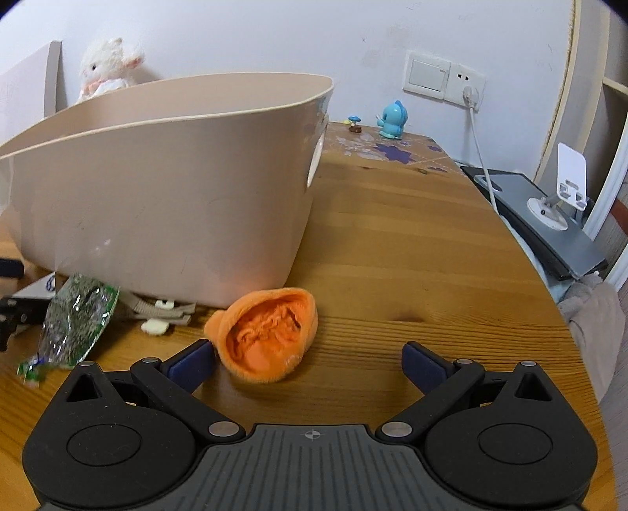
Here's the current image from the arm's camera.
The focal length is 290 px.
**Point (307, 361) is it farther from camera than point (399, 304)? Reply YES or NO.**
NO

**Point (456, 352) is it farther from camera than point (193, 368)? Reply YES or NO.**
YES

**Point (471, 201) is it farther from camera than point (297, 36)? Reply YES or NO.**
NO

